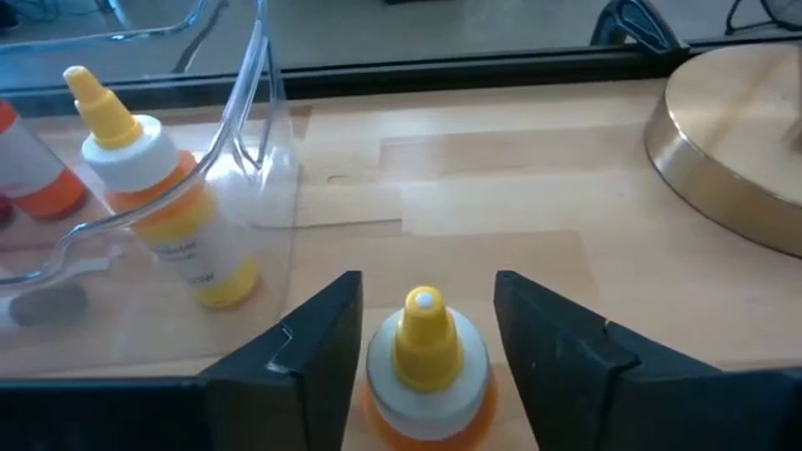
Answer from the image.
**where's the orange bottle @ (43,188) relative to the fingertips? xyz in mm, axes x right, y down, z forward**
(-219, -40, 127)

